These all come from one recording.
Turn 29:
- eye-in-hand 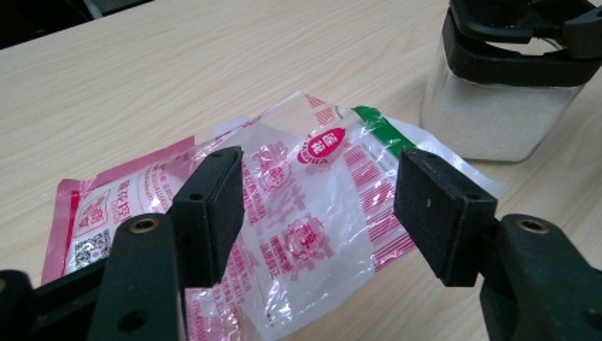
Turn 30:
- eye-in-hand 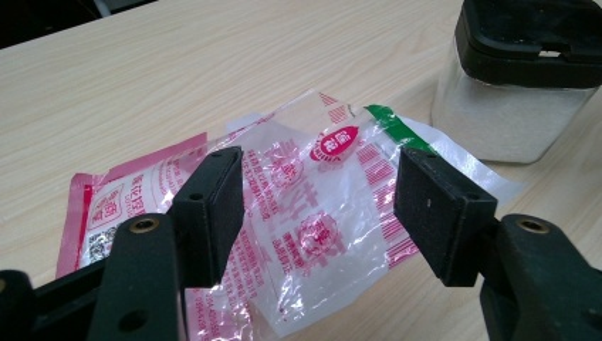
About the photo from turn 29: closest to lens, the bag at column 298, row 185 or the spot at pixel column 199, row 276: spot at pixel column 199, row 276
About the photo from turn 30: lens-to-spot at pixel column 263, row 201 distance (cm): 16.7
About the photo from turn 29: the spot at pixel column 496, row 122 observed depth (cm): 18.8
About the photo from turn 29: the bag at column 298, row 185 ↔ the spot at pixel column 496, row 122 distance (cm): 13.0
